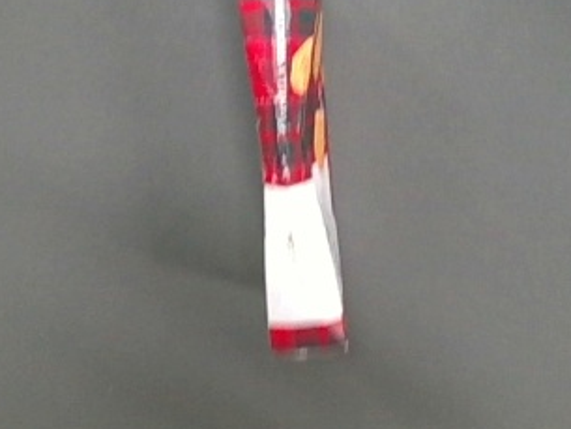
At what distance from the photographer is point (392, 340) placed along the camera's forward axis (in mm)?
487

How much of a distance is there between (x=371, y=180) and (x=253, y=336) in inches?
5.11

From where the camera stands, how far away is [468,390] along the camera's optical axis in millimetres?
495

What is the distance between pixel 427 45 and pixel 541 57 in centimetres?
7.0

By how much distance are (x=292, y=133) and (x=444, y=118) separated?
14.4cm

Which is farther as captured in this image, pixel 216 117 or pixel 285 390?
pixel 285 390

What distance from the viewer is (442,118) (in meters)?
0.459

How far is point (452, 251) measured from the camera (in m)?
0.476

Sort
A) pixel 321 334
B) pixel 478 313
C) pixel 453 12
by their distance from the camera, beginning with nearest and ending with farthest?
pixel 321 334, pixel 453 12, pixel 478 313

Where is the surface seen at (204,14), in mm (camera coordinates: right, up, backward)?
(-50, 123, -446)

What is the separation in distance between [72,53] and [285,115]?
0.575 ft

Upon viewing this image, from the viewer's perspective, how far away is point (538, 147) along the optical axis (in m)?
0.462

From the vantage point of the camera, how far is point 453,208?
47.0 centimetres

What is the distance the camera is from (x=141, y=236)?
474 mm

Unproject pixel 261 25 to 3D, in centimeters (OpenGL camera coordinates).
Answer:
(-1.2, 8.9, -34.5)

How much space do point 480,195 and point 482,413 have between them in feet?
0.493

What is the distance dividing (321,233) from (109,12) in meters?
0.200

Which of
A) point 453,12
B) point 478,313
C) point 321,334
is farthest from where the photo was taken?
point 478,313

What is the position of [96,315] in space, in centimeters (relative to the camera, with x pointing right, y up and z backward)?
(-12.8, -6.8, -48.4)

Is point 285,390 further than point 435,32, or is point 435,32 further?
point 285,390

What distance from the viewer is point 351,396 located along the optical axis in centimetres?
49.5

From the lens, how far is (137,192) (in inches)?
18.41
